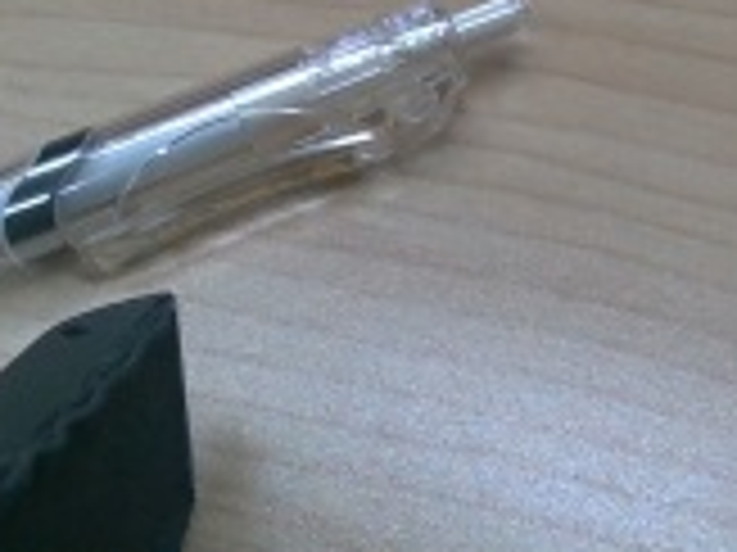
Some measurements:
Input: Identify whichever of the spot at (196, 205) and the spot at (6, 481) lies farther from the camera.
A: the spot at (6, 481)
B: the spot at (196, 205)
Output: B
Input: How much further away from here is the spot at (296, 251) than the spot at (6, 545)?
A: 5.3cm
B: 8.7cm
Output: A
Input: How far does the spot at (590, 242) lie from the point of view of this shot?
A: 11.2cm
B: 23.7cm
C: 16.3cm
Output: A
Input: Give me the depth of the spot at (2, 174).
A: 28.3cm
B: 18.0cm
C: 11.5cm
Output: C
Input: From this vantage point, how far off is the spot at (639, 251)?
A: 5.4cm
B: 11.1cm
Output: B
